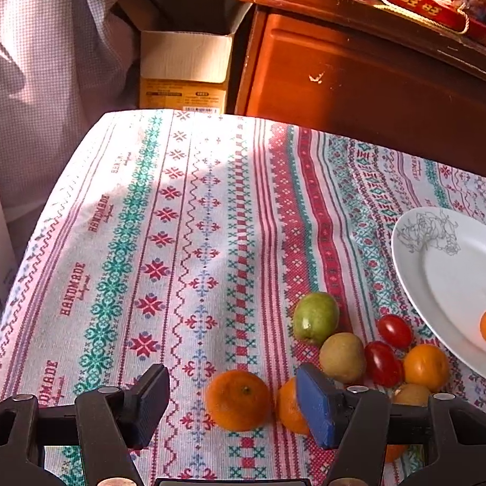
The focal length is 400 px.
(1) The white plate or the small orange fruit at column 237, row 395, farther from camera?
Solution: The white plate.
(2) the small orange fruit at column 237, row 395, width
Solution: 32 mm.
(3) what depth is the patterned cloth at column 181, row 235 at
Solution: 281 mm.
